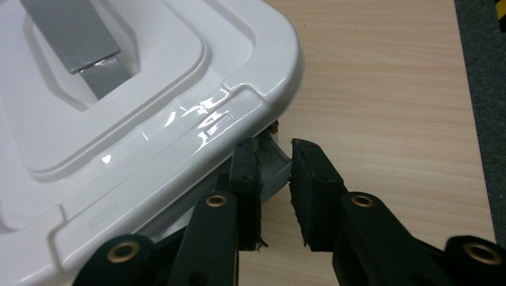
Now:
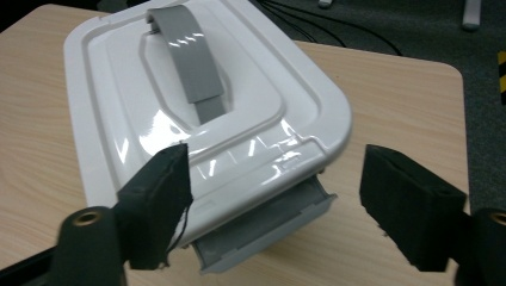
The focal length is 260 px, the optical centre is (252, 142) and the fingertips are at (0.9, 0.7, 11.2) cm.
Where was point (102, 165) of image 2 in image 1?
out of view
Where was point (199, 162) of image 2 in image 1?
[103, 150]
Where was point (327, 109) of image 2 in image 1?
[263, 41]
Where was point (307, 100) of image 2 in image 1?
[237, 36]
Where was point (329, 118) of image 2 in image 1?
[267, 53]
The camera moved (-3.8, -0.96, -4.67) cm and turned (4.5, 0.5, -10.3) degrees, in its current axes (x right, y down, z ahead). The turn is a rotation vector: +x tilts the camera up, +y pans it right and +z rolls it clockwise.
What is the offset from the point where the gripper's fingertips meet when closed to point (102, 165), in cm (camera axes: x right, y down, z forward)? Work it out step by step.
Same point in image 1: out of view, so can't triangulate
Depth ≈ 16.7 cm
Right of the camera = (x - centre x) · depth / focal length = (102 - 252) · 16.7 / 260 = -9.6 cm
Down from the camera = (y - centre y) · depth / focal length = (165 - 142) · 16.7 / 260 = 1.5 cm
Offset = (right, down, depth) - fingertips = (-9.6, 1.5, 16.7) - (0.9, 0.7, 11.2) = (-10.5, 0.8, 5.5) cm
Between the fingers? no
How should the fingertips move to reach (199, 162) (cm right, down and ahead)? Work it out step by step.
Same point in image 1: (103, 150)
Lens distortion: small
With the camera's turn undone = (103, 150) rotated by (-4.5, -0.5, 10.3) degrees = (99, 143)
Parallax in x = 99 - 199 = -100 px
Pixels from centre = 99 - 252 = -153 px
Depth = (focal length · move right - pixels from centre · move ahead) / parallax = (260 · (-3.8) - (-153) · (-4.67)) / (-100) = (-988 - 714.51) / (-100) = -1702.51 / (-100) = 17.0 cm
Right of the camera = (x - centre x) · depth / focal length = (199 - 252) · 17.0 / 260 = -3.5 cm
Down from the camera = (y - centre y) · depth / focal length = (162 - 142) · 17.0 / 260 = 1.3 cm
Offset = (right, down, depth) - fingertips = (-3.5, 1.3, 17.0) - (0.9, 0.7, 11.2) = (-4.4, 0.6, 5.8) cm
Between the fingers? no
